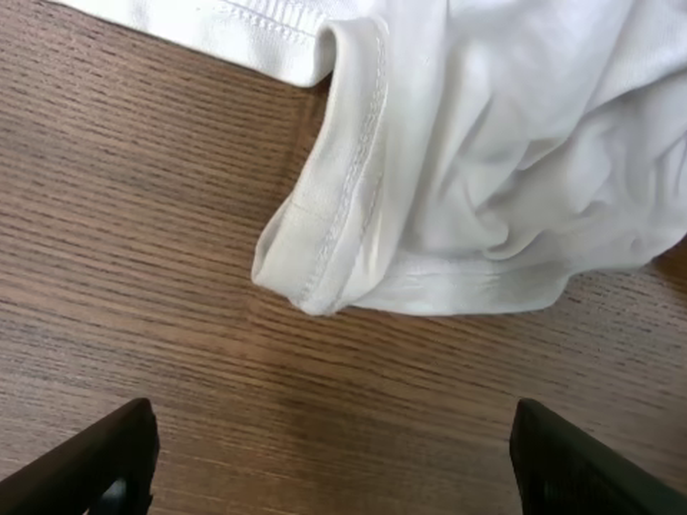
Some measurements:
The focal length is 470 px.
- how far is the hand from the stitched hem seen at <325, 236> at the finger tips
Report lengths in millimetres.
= 61
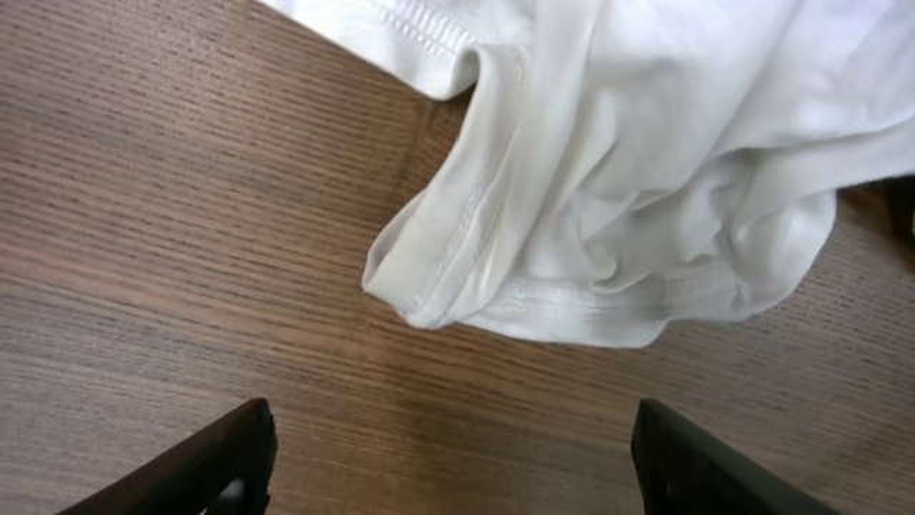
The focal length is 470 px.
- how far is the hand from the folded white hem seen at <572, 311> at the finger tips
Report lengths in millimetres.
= 63
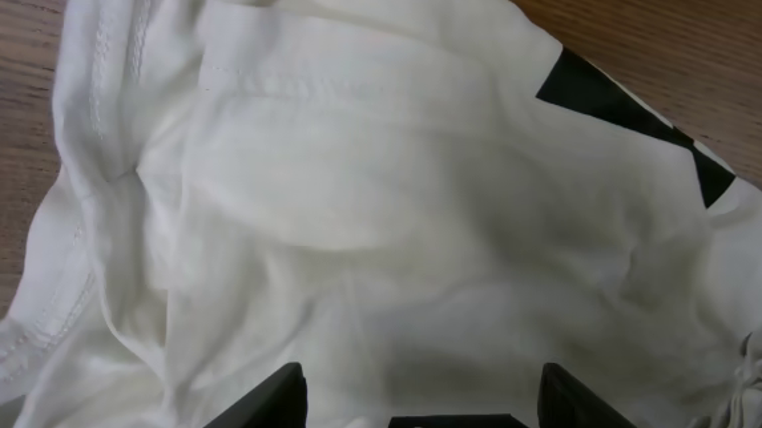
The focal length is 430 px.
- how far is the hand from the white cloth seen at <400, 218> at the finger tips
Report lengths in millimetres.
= 67
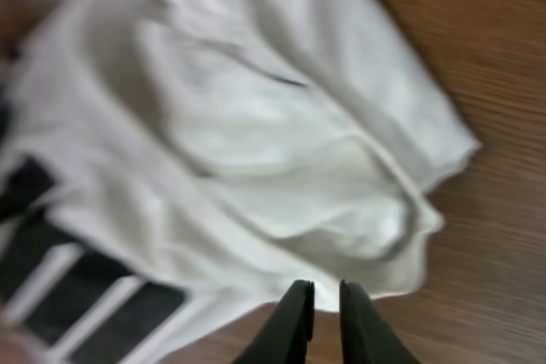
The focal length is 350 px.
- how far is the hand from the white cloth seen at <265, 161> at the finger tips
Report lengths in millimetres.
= 99
